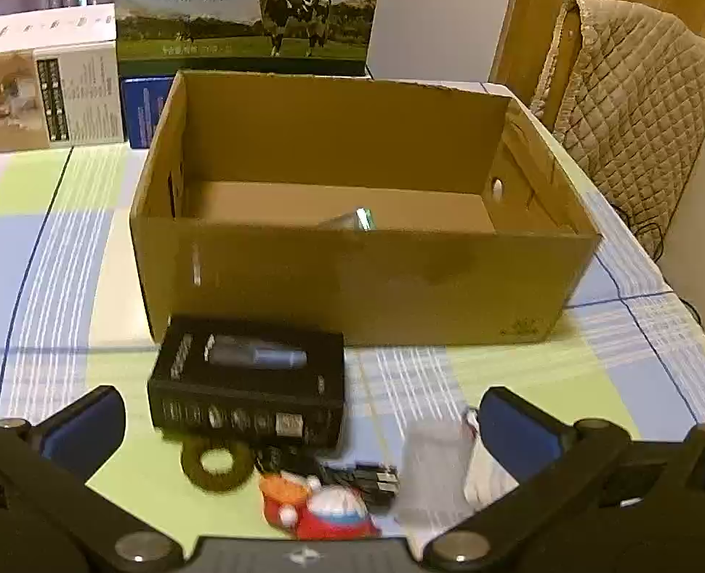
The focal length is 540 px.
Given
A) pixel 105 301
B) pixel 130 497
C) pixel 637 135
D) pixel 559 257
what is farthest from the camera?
pixel 637 135

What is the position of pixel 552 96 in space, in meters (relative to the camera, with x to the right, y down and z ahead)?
(0.339, -0.310, 0.823)

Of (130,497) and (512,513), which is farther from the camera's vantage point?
(130,497)

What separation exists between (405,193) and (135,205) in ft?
1.080

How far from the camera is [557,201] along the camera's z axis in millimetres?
436

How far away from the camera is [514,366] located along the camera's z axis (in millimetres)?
450

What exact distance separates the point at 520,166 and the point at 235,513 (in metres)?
0.394

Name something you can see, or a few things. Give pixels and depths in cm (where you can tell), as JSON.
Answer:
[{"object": "open cardboard box", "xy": [363, 279], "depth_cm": 37.5}, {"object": "quilted chair", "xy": [631, 90], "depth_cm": 80.6}, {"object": "white carton", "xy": [50, 90], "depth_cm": 50.1}, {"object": "clear plastic cup", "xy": [424, 472]}, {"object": "foil pouch", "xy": [355, 219]}, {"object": "black product box", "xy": [250, 388], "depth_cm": 33.5}]

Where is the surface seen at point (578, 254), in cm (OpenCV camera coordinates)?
(17.0, -2.3, 38.2)

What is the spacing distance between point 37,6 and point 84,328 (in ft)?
4.567

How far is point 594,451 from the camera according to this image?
0.280 feet

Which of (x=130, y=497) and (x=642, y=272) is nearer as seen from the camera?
(x=130, y=497)

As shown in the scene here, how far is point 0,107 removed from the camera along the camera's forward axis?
1.610ft

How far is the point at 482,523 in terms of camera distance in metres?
0.068

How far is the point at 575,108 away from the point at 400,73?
1.861 feet

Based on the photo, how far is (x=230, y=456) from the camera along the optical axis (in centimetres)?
35.6

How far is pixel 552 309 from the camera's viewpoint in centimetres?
43.1

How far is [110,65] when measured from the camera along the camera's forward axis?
50.4 cm
